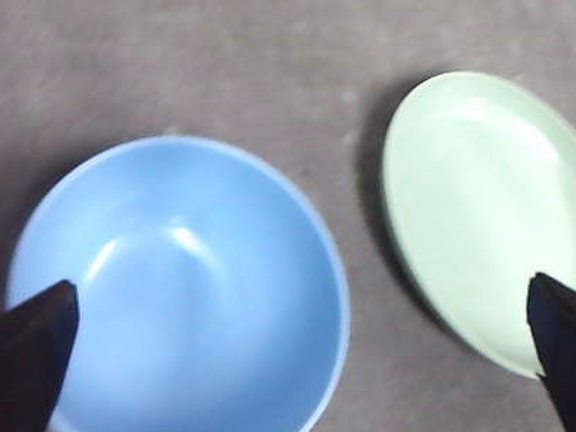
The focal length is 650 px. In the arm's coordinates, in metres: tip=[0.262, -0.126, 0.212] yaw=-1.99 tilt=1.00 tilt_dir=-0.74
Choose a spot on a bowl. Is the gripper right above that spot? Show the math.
Bowl: at (181, 307)
Where the gripper would land: (117, 430)
Gap right in the image ≈ 0.024 m
Gap up in the image ≈ 0.056 m
Image right, in the arm's axes = (cos(yaw), sin(yaw)) = (cos(-1.99), sin(-1.99)) = (-0.407, -0.913)
Image up, in the arm's axes = (-sin(yaw), cos(yaw)) = (0.913, -0.407)
Move = gap right × image right + gap up × image up = 0.024 × (-0.407, -0.913) + 0.056 × (0.913, -0.407) = (0.041, -0.045) m
Goal = tip + move = (0.262, -0.126) + (0.041, -0.045) = (0.303, -0.171) m
Distance to move = √(0.041² + (-0.045)²) = 0.061 m
Lined up (within 0.02 m)? 0.061 ≥ 0.02, so no
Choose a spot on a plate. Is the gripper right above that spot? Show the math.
Plate: at (509, 218)
Where the gripper would land: (117, 430)
Gap right in the image ≈ 0.236 m
Gap up in the image ≈ 0.142 m
Image right, in the arm's axes = (cos(yaw), sin(yaw)) = (cos(-1.99), sin(-1.99)) = (-0.407, -0.913)
Image up, in the arm's axes = (-sin(yaw), cos(yaw)) = (0.913, -0.407)
Move = gap right × image right + gap up × image up = 0.236 × (-0.407, -0.913) + 0.142 × (0.913, -0.407) = (0.034, -0.273) m
Goal = tip + move = (0.262, -0.126) + (0.034, -0.273) = (0.296, -0.399) m
Distance to move = √(0.034² + (-0.273)²) = 0.275 m
Lined up (within 0.02 m)? 0.275 ≥ 0.02, so no
